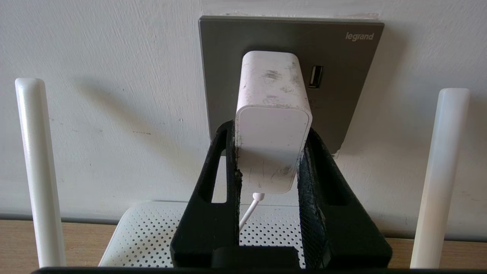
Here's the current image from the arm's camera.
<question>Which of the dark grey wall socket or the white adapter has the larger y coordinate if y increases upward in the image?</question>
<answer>the dark grey wall socket</answer>
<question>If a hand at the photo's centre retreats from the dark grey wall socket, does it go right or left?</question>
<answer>left</answer>
